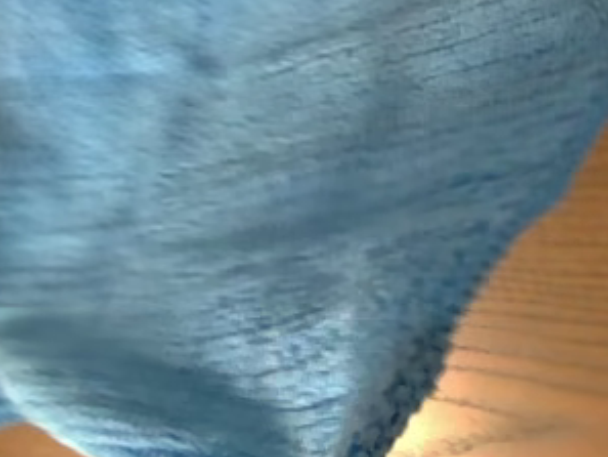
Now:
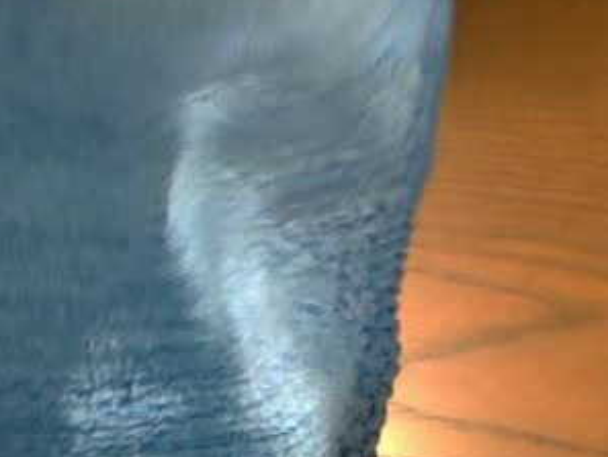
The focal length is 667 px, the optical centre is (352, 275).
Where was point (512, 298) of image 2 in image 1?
[466, 409]
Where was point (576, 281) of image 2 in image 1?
[533, 393]
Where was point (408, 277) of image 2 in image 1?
hidden
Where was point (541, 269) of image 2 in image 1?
[495, 381]
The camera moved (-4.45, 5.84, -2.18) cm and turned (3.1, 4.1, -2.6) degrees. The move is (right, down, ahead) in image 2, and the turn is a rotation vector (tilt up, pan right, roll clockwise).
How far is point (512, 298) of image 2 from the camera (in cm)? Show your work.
Same point in image 1: (466, 409)
Lens distortion: small
Without the rotation = (466, 409) rotated by (-3.1, -4.1, 2.6) degrees = (412, 450)
Parallax in y = 450 - 298 = 152 px
Pixels from centre = 450 - 275 = 175 px
Depth = (focal length * move down - pixels from centre * move ahead) / parallax = (667 * 5.84 - 175 * (-2.18)) / 152 = (3895.28 - (-381.5)) / 152 = 4276.78 / 152 = 28.1 cm
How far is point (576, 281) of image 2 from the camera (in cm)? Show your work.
Same point in image 1: (533, 393)
Lens distortion: small
Without the rotation = (533, 393) rotated by (-3.1, -4.1, 2.6) degrees = (478, 435)
Parallax in y = 435 - 281 = 154 px
Pixels from centre = 435 - 275 = 160 px
Depth = (focal length * move down - pixels from centre * move ahead) / parallax = (667 * 5.84 - 160 * (-2.18)) / 154 = (3895.28 - (-348.8)) / 154 = 4244.08 / 154 = 27.6 cm
